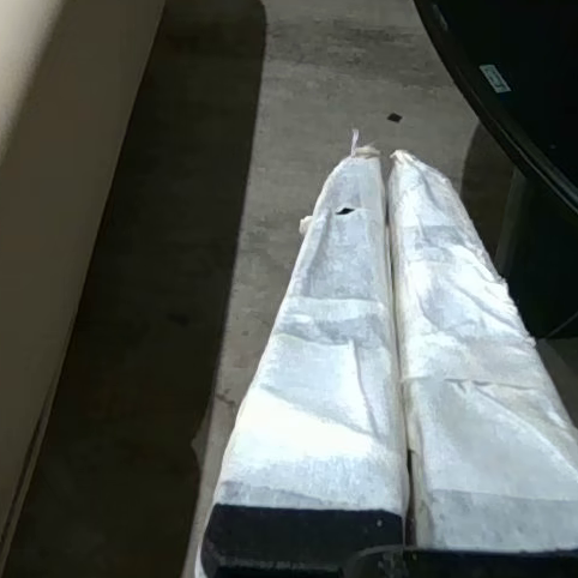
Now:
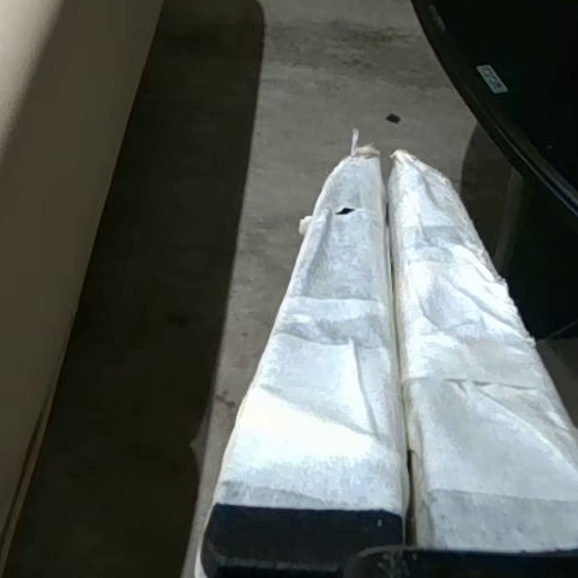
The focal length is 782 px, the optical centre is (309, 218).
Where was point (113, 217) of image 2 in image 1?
[114, 216]
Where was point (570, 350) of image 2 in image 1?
[570, 350]
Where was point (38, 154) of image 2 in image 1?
[40, 152]
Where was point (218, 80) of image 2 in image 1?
[220, 79]
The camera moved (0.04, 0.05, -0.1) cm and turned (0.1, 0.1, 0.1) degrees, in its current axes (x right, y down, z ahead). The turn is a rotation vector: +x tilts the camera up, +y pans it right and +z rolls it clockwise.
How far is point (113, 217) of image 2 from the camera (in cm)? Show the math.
Match in image 1: (114, 216)
Lens distortion: small
With the camera's turn undone = (114, 216) rotated by (-0.1, -0.1, -0.1) degrees = (113, 218)
Disparity in y = 218 - 217 = 1 px, too small to triangulate
Estimated depth ≈ 94.5 cm
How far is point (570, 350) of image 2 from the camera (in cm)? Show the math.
Match in image 1: (570, 350)
Lens distortion: small
With the camera's turn undone = (570, 350) rotated by (-0.1, -0.1, -0.1) degrees = (569, 351)
Disparity in x = 569 - 570 = -1 px, too small to triangulate
Estimated depth ≈ 87.4 cm
